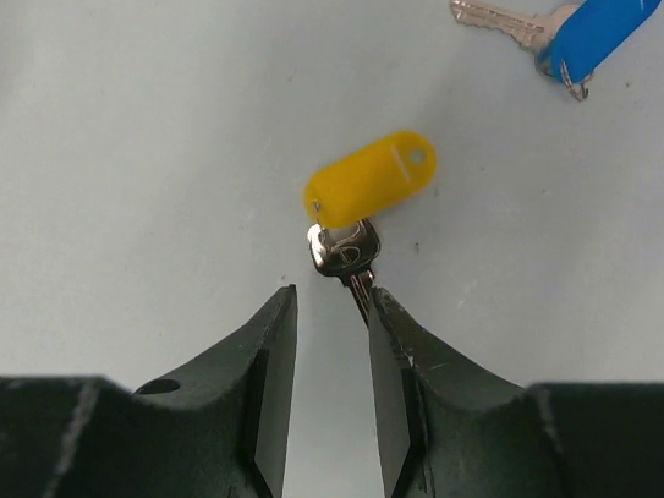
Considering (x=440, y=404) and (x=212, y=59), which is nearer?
(x=440, y=404)

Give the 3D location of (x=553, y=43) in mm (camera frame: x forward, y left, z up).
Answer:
(142, -67, 62)

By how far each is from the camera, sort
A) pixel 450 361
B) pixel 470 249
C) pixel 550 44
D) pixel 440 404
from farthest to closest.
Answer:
pixel 470 249 → pixel 550 44 → pixel 450 361 → pixel 440 404

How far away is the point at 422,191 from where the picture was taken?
0.17 meters

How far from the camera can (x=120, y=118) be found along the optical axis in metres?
0.18

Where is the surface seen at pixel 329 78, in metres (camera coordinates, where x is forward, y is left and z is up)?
(0.169, 0.001, 0.060)

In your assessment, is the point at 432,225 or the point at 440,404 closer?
the point at 440,404

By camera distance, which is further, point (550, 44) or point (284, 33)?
point (284, 33)

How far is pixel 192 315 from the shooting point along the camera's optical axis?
7.23 inches

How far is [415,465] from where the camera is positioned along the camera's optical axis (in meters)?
0.06

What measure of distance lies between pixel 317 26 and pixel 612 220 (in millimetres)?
122

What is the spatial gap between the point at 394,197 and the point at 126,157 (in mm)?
102

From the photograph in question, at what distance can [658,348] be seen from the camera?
0.16m

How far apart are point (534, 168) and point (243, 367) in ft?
0.41

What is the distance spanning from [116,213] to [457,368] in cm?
14.8

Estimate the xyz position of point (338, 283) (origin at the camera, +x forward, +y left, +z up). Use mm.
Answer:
(175, -2, -12)

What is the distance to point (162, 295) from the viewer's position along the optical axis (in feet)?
0.60

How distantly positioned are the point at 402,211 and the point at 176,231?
0.279 feet

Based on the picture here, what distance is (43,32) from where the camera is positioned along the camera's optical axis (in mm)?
181

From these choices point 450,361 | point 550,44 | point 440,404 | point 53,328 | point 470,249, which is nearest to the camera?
point 440,404

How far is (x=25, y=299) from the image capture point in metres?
0.19

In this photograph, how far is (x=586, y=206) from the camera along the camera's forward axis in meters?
0.16

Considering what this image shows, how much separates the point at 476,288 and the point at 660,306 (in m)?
0.06
